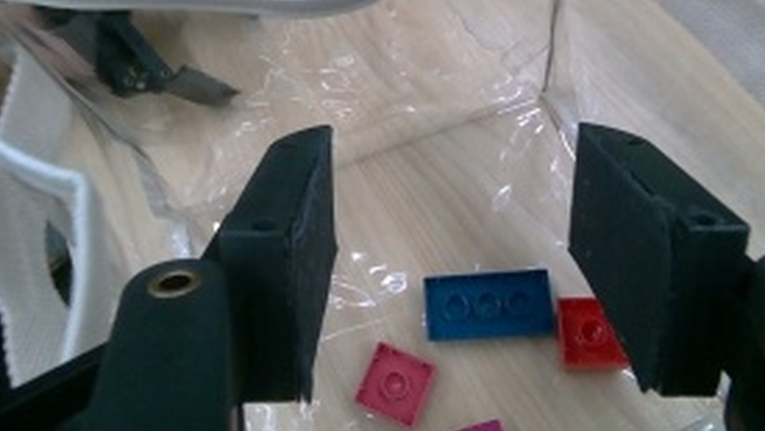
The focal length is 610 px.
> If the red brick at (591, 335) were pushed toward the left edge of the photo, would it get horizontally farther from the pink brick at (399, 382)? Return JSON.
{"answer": "no"}
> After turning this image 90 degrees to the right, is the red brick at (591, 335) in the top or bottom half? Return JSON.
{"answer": "bottom"}
